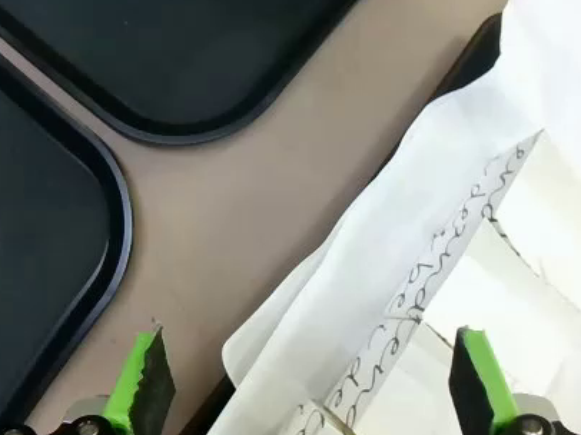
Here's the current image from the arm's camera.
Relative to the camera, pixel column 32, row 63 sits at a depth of 248mm.
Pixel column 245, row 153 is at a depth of 254mm.
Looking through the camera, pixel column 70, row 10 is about 253mm away.
